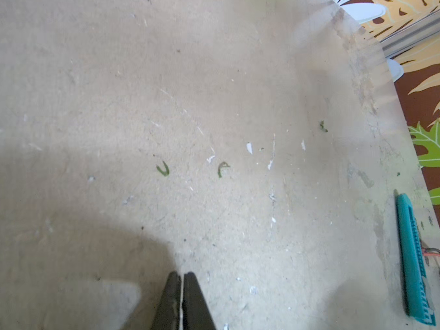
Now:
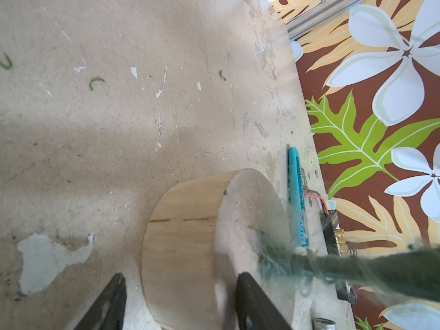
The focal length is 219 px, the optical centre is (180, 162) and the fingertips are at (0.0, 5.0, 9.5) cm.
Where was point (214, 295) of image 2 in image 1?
out of view
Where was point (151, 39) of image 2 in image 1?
[260, 109]
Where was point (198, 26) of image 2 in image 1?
[298, 80]
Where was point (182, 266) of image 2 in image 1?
out of view
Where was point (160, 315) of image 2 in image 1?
out of view
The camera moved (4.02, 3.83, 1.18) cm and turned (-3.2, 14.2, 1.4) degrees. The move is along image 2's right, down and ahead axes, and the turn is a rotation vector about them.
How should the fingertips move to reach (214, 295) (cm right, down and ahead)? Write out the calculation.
Same point in image 1: out of view, so can't triangulate
Depth by eye ≈ 9.0 cm
Right of the camera ≈ 1.4 cm
Down from the camera ≈ 5.1 cm
Offset = (right, down, depth) − fingertips = (1.4, 5.1, 9.0) − (0.0, 5.0, 9.5) = (1.4, 0.1, -0.5) cm
If I closed now, would that point be between the fingertips? yes
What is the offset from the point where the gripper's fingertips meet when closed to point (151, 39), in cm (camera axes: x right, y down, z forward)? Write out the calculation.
Same point in image 1: (260, 109)
Lens distortion: small
Corrected for the turn = (260, 109) rotated by (3.2, -14.2, -1.4) degrees = (202, 98)
Disparity in y = 98 − 39 = 59 px
Pixels from centre = 98 − 162 = -64 px
Depth = (focal length × move down − pixels from centre × move ahead) / disparity = (219 × 3.83 − (-64) × 1.18) / 59 = (838.77 − (-75.52)) / 59 = 914.29 / 59 = 15.5 cm
Right of the camera ≈ -2.1 cm
Down from the camera ≈ -8.2 cm
Offset = (right, down, depth) − fingertips = (-2.1, -8.2, 15.5) − (0.0, 5.0, 9.5) = (-2.1, -13.2, 6.0) cm
If I closed now, would that point be between the fingertips? no
